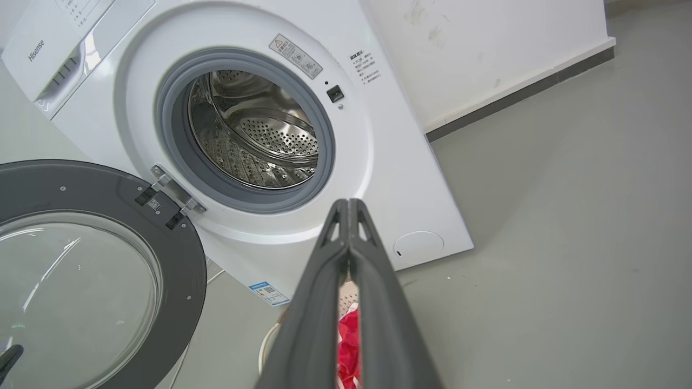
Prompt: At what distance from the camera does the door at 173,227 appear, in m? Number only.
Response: 0.559

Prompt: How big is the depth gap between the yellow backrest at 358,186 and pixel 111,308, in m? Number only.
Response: Not in frame.

